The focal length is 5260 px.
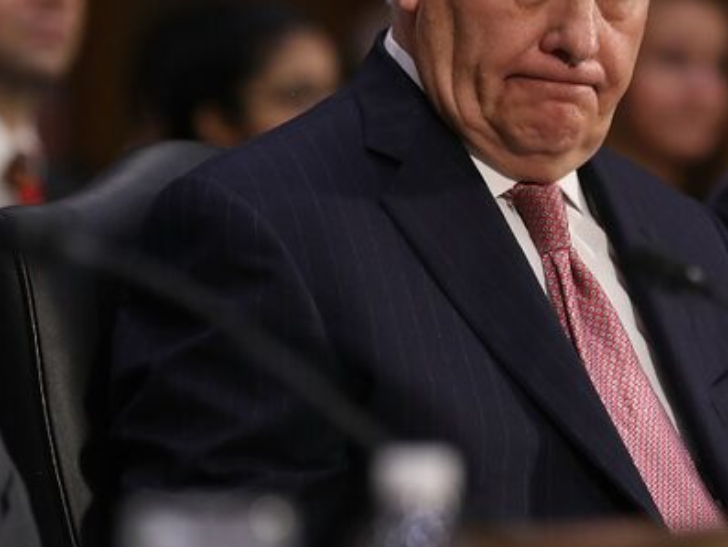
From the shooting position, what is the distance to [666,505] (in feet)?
20.3

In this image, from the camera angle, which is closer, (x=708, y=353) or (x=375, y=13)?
(x=708, y=353)

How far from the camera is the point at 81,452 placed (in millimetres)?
5967

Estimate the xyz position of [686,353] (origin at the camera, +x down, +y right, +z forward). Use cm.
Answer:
(10, 40, 649)

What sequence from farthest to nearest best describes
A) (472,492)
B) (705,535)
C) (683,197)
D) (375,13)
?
(375,13)
(683,197)
(472,492)
(705,535)

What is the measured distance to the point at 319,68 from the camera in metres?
11.4

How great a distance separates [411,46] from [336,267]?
0.70 m

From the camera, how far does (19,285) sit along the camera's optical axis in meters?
6.04

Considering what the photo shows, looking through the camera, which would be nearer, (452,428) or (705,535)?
(705,535)

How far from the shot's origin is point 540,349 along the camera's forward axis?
239 inches

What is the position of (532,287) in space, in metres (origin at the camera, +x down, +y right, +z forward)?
(0.02, 0.20, 6.17)

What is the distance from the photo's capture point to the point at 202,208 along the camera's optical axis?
19.5 feet

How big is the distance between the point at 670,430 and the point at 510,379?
400 millimetres

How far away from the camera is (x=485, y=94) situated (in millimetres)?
6421

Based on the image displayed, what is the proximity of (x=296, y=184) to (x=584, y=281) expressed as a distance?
0.49 m

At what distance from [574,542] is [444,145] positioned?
2.87 metres

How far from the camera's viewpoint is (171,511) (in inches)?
132

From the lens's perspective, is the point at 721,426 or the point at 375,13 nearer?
the point at 721,426

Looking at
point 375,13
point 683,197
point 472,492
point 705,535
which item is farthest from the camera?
point 375,13

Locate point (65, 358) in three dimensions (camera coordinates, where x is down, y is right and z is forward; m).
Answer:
(0.10, -0.34, 6.00)

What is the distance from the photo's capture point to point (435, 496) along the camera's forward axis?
351 cm

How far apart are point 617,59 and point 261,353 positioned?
7.72 ft

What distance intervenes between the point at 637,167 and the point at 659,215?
0.24 meters
